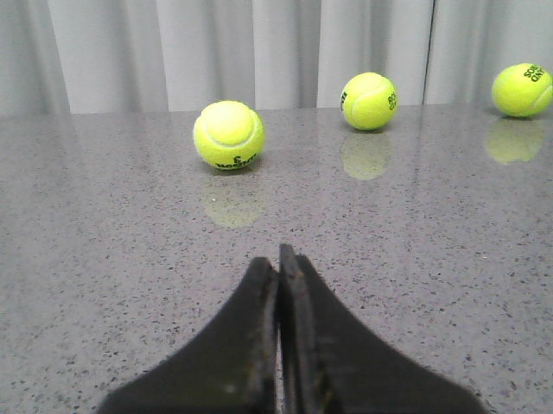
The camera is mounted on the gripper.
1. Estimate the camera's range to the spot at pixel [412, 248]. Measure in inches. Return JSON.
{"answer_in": 11.2}
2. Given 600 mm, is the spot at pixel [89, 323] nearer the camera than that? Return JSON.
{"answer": true}
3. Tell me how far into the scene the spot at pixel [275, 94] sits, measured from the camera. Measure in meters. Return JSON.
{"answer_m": 0.643}
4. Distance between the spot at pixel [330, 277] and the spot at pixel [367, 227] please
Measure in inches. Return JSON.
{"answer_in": 2.7}
